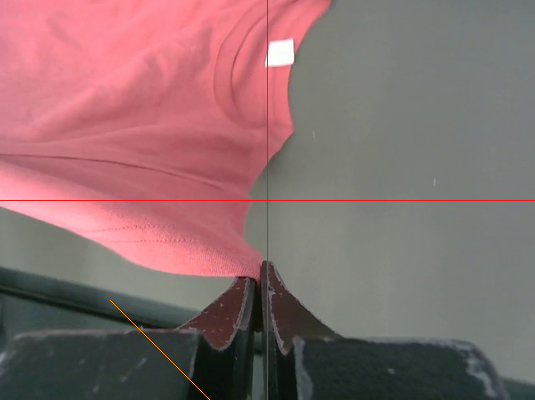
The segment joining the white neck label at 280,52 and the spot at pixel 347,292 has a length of 0.292 m.
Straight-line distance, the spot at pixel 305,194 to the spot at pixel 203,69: 0.184 m.
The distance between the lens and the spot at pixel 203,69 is 0.360 m.
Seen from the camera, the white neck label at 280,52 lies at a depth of 0.364 m.
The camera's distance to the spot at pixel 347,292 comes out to 0.399 m.
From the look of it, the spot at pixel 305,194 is 0.392 m from the camera.
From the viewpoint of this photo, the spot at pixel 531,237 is 0.355 m away.
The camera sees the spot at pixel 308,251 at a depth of 0.401 m.
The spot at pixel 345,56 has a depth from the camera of 0.364 m.
